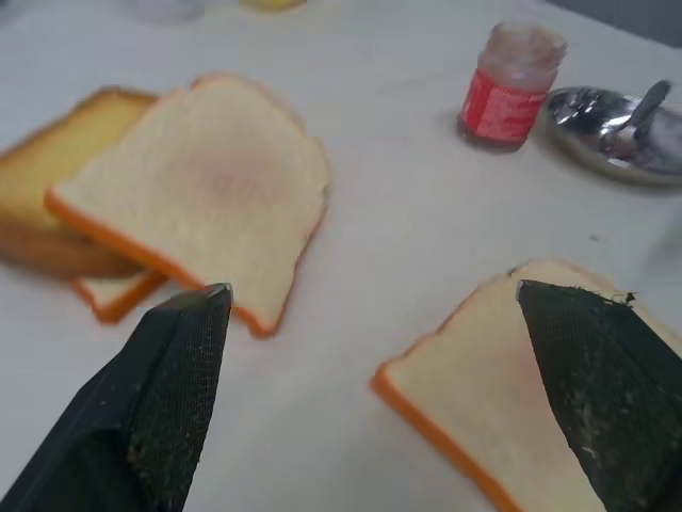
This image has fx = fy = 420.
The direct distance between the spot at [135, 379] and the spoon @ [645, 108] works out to 456 millimeters.
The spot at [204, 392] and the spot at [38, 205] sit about 150 millimeters from each other.
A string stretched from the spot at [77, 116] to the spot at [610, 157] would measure 382 millimeters.
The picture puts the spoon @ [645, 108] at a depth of 368 millimeters.
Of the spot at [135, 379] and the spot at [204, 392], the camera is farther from the spot at [204, 392].
